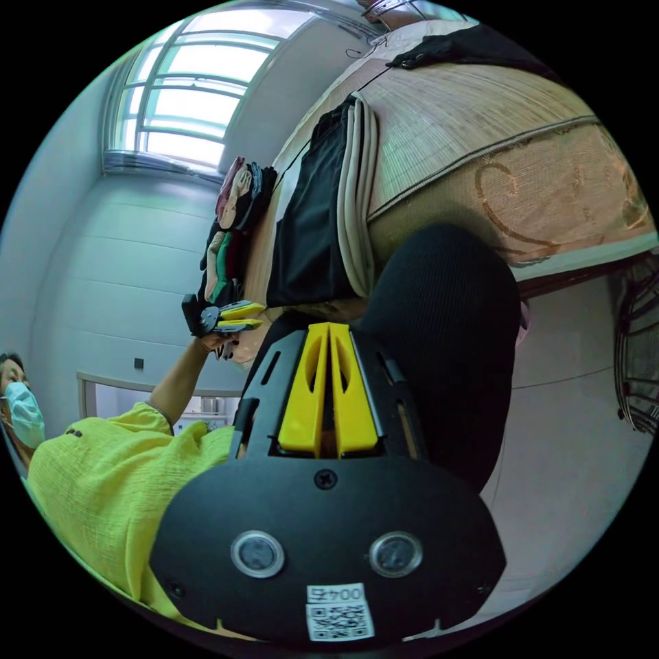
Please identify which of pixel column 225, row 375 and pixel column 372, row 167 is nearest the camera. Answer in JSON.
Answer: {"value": "pixel column 372, row 167"}
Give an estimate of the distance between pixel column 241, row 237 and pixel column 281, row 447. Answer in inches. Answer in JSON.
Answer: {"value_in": 51.5}
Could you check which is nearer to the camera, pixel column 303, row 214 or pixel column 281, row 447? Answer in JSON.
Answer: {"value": "pixel column 281, row 447"}
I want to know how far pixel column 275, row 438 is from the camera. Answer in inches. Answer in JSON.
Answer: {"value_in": 2.4}
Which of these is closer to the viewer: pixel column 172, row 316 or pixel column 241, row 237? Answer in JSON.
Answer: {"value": "pixel column 241, row 237"}
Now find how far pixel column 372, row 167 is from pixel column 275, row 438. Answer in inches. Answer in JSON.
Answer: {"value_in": 13.6}
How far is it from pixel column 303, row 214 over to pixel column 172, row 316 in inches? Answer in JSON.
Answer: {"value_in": 82.6}
